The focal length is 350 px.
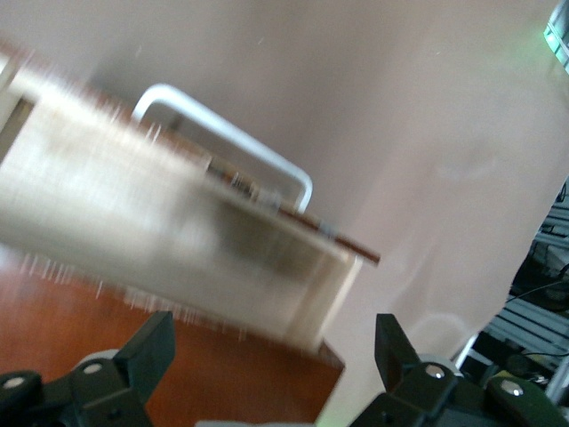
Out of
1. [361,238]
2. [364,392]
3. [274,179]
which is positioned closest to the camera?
[274,179]

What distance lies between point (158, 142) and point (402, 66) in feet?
1.35

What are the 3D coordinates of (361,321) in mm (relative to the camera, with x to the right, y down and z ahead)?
(125, 176, 580)

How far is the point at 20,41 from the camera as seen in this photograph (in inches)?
13.40

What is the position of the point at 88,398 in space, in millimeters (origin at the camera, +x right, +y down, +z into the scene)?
(-55, 50, 94)

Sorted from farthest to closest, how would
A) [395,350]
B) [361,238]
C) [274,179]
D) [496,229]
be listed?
[496,229], [361,238], [274,179], [395,350]

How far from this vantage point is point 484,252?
0.67m

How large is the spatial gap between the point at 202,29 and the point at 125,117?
0.21m

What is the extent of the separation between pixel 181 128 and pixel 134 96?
6.1 centimetres

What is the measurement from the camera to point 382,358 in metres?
0.14

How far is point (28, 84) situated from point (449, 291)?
67.7 cm

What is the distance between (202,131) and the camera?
1.386ft

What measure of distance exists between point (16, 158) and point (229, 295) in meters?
0.20

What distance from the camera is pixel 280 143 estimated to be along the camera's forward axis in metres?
0.46

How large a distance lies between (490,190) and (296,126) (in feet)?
1.35

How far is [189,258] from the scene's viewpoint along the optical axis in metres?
0.31

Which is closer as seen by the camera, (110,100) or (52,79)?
(52,79)

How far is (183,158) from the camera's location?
26.1 centimetres

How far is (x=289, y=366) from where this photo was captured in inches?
11.56

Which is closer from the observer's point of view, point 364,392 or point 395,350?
point 395,350

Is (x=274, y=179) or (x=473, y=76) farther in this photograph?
(x=473, y=76)

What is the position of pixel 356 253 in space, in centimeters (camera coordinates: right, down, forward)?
(7.0, 3.7, 34.5)

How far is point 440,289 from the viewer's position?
2.097 feet
